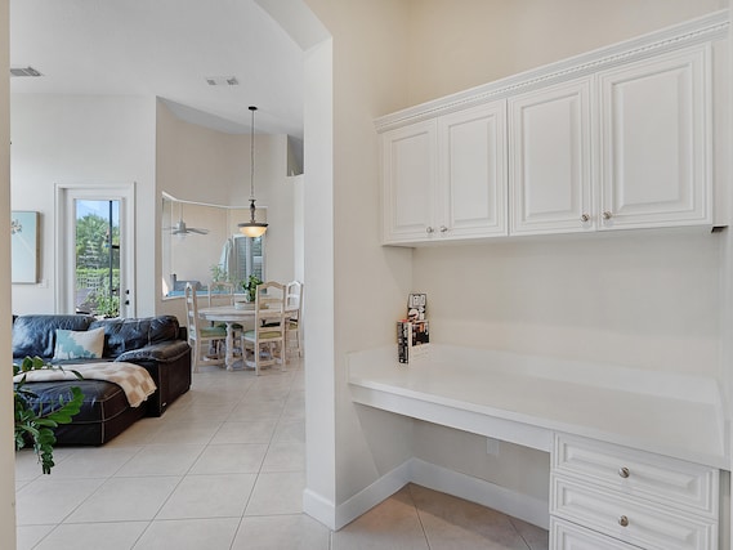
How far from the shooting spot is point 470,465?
2429 millimetres

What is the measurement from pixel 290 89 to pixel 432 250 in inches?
146

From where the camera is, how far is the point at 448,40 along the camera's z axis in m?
2.51

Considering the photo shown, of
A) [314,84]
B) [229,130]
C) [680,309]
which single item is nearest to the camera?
[680,309]

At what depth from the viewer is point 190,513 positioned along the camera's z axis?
2.32m

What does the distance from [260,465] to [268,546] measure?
2.92 ft

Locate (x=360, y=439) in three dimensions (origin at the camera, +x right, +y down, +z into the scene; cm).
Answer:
(-3, 92, 231)

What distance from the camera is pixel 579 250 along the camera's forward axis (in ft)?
6.72

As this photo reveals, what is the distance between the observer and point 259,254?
752 centimetres

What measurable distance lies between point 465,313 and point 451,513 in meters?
1.12

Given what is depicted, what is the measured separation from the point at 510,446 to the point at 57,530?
8.05 ft

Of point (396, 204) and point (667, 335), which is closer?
point (667, 335)

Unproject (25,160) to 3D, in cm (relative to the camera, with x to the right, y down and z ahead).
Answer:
(-446, -150, 545)

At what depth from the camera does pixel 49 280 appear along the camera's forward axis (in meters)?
5.52

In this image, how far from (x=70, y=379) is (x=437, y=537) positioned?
3.12m

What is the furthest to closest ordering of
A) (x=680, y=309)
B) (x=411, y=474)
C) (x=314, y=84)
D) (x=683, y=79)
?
(x=411, y=474) > (x=314, y=84) > (x=680, y=309) > (x=683, y=79)

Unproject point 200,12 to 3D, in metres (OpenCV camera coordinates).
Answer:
(-1.45, -2.29, 3.61)

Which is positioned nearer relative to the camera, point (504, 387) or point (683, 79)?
point (683, 79)

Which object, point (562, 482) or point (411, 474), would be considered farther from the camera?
point (411, 474)

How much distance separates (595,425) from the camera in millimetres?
1491

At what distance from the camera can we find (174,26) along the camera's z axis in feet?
12.6

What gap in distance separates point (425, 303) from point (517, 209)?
94 cm

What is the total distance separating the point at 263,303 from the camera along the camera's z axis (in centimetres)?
563
